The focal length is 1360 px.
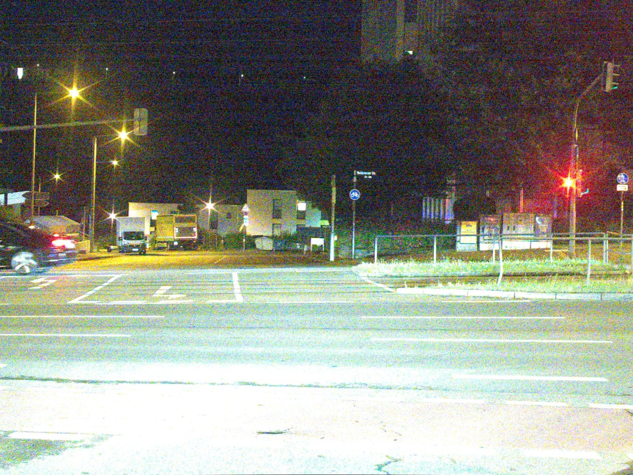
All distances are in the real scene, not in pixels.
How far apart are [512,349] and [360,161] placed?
42.7 metres

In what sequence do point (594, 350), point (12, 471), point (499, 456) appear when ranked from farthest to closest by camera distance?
1. point (594, 350)
2. point (499, 456)
3. point (12, 471)

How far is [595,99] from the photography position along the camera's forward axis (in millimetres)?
52240

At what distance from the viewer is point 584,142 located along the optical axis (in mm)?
51719

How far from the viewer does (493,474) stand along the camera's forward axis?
844cm

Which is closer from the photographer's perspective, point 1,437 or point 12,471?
point 12,471

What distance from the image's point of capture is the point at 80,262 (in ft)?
121

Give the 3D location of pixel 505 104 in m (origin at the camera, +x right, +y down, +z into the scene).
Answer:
(7.29, -5.09, 52.32)

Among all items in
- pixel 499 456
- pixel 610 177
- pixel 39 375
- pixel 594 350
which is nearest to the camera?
pixel 499 456

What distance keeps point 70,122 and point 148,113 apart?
3007 millimetres

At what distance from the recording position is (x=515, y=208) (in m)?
63.4

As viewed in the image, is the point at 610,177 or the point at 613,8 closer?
the point at 610,177

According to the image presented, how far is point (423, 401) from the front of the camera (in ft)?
38.6

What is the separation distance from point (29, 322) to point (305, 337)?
453 cm

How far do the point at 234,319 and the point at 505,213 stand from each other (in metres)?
42.7

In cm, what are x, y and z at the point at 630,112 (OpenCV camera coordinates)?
(1249, -496, 5403)

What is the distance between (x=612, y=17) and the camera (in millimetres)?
56111

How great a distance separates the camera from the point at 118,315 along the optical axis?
67.1 ft

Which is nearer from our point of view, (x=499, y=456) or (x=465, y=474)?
(x=465, y=474)

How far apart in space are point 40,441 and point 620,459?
395cm

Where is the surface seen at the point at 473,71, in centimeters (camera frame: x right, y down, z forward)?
(619, -651, 5344)

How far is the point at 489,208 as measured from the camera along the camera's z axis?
6125 cm

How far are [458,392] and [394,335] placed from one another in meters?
5.34
